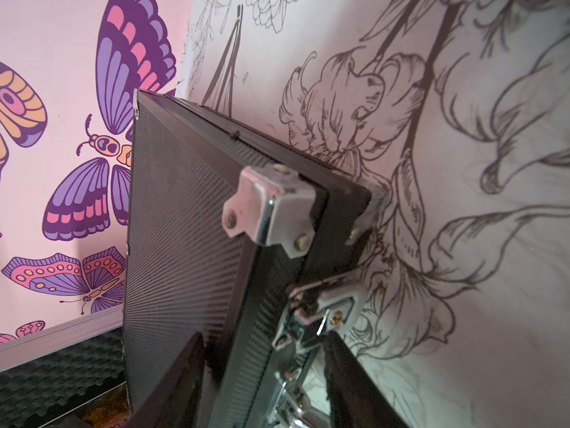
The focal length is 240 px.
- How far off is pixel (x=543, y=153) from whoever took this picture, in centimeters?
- about 7.2 centimeters
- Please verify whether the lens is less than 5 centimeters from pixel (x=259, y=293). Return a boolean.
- false
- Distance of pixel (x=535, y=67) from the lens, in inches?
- about 2.8 inches
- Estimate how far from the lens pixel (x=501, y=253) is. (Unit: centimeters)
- about 7.9 centimeters
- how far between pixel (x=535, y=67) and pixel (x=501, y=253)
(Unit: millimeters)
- about 50 millimeters
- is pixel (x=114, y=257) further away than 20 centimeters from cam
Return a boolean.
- true
